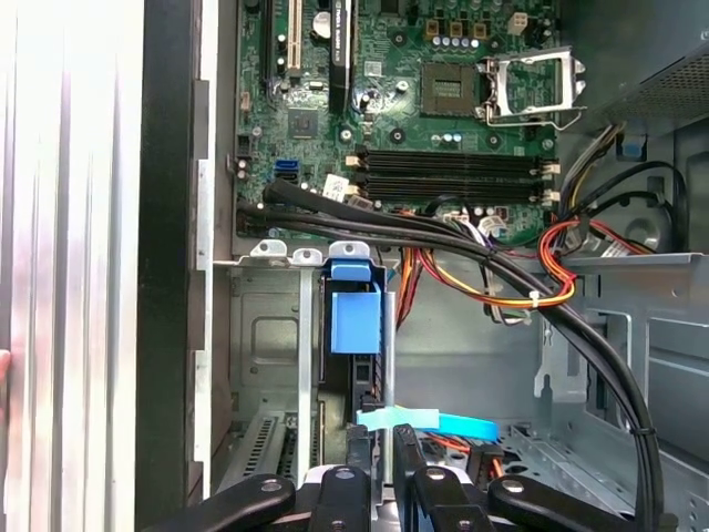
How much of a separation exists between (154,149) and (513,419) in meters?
0.325

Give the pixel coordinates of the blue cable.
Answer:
(428,421)

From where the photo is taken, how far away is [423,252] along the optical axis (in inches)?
10.80

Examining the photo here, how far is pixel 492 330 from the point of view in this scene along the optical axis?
0.355 m

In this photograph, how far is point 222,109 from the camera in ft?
0.956

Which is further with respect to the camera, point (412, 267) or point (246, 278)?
point (246, 278)

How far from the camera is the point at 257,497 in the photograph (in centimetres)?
10.1

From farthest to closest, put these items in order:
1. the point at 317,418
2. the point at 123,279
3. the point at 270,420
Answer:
the point at 123,279 → the point at 270,420 → the point at 317,418

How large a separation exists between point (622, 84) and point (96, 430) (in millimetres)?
445

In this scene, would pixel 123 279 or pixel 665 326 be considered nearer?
pixel 665 326

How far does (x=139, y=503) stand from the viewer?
0.541 feet

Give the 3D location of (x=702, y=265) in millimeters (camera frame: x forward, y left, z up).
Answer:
(206, -166, 3)

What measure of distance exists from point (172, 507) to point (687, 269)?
0.257 meters

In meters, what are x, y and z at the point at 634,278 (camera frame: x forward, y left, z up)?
(0.253, -0.163, -0.005)

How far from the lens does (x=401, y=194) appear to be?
12.86 inches

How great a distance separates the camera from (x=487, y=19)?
13.25 inches

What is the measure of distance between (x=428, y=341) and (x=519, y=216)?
0.121 meters

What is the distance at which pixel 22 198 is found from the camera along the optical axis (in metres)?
0.330
